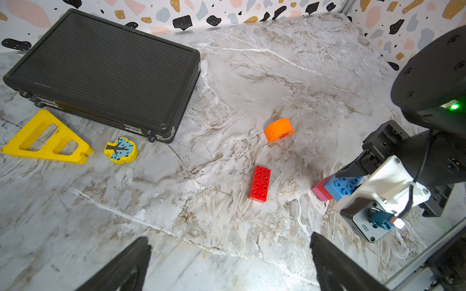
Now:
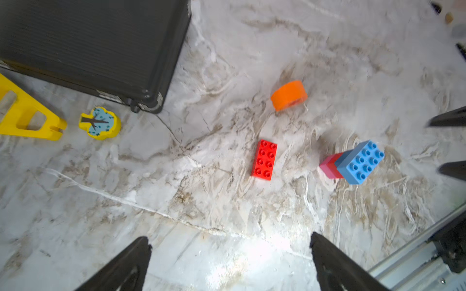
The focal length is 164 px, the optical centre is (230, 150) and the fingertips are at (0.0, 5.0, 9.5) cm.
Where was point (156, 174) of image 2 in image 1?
[164, 194]
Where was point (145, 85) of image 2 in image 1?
[163, 120]
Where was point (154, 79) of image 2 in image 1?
[170, 116]
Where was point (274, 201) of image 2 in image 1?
[270, 222]
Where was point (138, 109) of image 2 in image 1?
[154, 139]
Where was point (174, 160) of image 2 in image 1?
[181, 182]
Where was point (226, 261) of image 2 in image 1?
[225, 281]
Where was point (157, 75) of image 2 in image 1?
[173, 112]
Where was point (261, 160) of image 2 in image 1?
[257, 183]
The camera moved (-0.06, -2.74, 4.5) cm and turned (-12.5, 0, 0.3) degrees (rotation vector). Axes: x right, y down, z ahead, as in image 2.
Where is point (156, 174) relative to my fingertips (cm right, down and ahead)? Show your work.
Match in image 1: (164, 194)
Lens distortion: small, but non-square pixels can throw off triangulation
Estimated depth ≈ 27.5 cm
Right of the camera ≈ -12.4 cm
Down from the camera ≈ 3.7 cm
From the fingertips = (right, down, depth) - fingertips = (-12.4, 3.7, 27.5) - (0.0, 5.0, 9.5) = (-12.4, -1.3, 18.0) cm
Is that point where the fingertips would close? no
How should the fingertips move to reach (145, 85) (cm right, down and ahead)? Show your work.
Match in image 1: (163, 120)
Lens distortion: small
With the camera's turn undone = (163, 120) rotated by (12.5, 0, -0.3) degrees = (158, 81)
Parallax in x = 158 - 145 = 13 px
Pixels from centre = 158 - 230 = -72 px
Depth = (focal length · move right - pixels from centre · move ahead) / parallax = (164 · (-0.06) - (-72) · 4.5) / 13 = (-9.84 - (-324)) / 13 = 314.16 / 13 = 24.2 cm
Right of the camera ≈ -12.5 cm
Down from the camera ≈ -9.0 cm
From the fingertips = (right, down, depth) - fingertips = (-12.5, -9.0, 24.2) - (0.0, 5.0, 9.5) = (-12.5, -14.0, 14.7) cm
Is that point where the fingertips would close? no
